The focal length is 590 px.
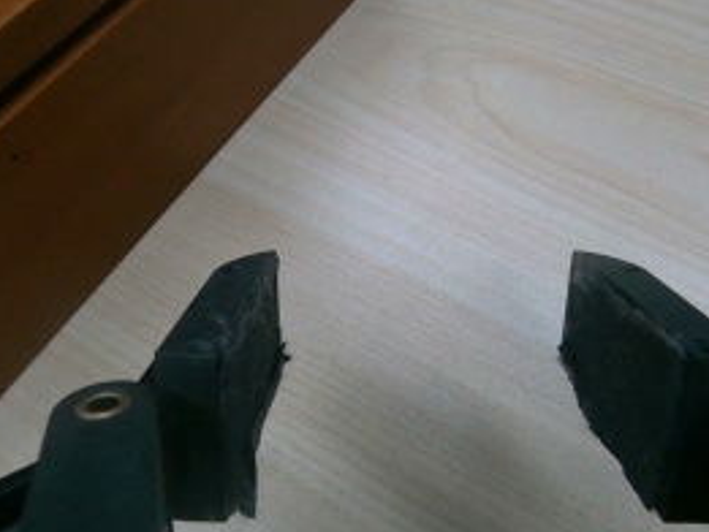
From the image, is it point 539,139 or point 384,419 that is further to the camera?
point 539,139

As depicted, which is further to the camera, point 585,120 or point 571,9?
point 571,9

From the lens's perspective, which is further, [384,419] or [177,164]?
[177,164]

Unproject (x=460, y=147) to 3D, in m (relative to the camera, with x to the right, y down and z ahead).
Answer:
(0.029, -0.032, 0.158)

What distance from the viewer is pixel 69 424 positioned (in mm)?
62

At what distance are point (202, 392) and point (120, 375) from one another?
7.7 cm

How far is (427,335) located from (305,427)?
0.111 ft

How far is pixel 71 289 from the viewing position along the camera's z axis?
138 mm

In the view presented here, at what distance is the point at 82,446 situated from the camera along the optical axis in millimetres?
58

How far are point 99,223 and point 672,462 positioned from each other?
0.122 metres

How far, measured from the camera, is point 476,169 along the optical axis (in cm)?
15.5

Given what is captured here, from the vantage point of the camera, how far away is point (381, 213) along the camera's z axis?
0.151m

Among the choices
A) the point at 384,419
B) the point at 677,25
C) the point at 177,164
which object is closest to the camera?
the point at 384,419

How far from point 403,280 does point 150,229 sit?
0.218 feet

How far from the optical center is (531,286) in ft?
0.454

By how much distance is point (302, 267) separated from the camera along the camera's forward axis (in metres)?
0.145

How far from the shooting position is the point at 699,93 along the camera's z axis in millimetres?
161

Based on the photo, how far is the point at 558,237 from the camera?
0.144 metres

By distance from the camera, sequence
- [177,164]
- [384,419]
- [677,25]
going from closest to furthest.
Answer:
[384,419] < [177,164] < [677,25]

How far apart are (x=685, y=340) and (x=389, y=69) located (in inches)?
5.07

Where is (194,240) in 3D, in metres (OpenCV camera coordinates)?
(-0.040, -0.007, 0.150)

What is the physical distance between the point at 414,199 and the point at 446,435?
6.0cm

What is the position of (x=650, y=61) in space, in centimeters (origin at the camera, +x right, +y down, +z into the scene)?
(8.7, -6.0, 16.8)
